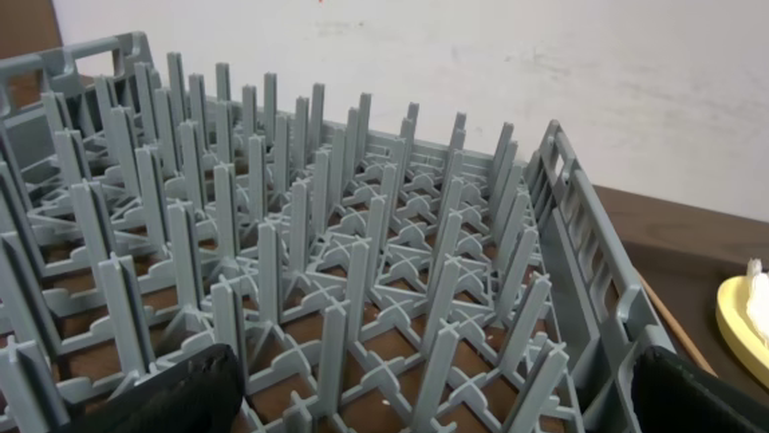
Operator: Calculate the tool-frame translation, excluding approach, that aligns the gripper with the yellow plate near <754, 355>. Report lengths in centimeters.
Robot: The alignment correction needed for the yellow plate near <754, 355> in the gripper frame is 25.8 centimeters to the right and 17.7 centimeters down.
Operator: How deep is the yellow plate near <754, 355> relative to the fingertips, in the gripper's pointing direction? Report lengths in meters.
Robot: The approach-axis offset between the TCP and the yellow plate near <754, 355> is 0.190 meters.
